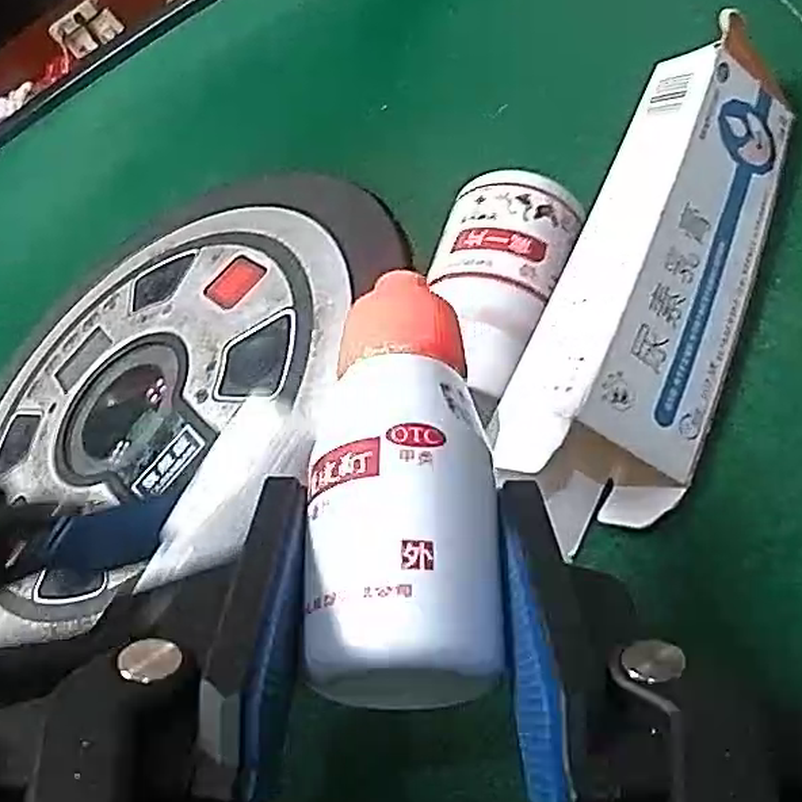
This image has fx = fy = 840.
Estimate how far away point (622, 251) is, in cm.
17.3
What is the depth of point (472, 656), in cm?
9.4
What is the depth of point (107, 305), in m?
0.341
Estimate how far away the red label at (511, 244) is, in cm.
19.4
